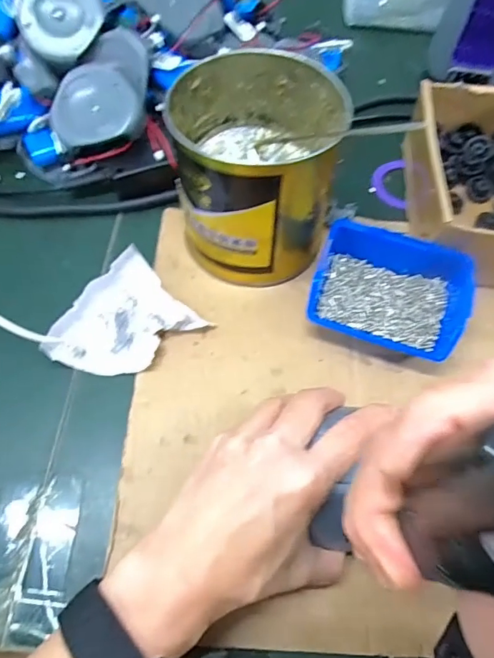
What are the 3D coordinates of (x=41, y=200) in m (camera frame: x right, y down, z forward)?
(-0.182, -0.114, 0.433)

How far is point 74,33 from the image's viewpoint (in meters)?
0.426

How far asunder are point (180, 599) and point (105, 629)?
34mm

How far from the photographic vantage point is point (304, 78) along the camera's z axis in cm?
35.7

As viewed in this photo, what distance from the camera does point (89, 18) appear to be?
0.428m

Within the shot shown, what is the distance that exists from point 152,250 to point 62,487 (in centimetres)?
19.9

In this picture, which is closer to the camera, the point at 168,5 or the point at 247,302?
the point at 247,302

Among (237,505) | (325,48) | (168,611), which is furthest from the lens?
(325,48)

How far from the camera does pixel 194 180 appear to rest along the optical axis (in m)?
0.334

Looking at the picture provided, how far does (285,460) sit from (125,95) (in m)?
0.354

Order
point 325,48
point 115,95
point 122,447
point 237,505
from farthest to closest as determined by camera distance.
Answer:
point 325,48 > point 115,95 > point 122,447 > point 237,505

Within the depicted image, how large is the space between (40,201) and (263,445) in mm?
321

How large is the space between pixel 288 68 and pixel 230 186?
0.101 meters

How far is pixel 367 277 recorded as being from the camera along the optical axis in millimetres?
392

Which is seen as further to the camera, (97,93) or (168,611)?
(97,93)

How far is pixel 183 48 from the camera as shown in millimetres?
465

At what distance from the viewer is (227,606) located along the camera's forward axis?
0.229 meters

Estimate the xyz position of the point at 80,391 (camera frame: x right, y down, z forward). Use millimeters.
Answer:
(-122, 46, 356)

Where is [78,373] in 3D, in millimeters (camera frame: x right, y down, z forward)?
(-125, 33, 362)

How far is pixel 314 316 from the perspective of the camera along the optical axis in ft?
1.187

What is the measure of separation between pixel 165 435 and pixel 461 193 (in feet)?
1.099

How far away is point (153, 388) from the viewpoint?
1.171ft
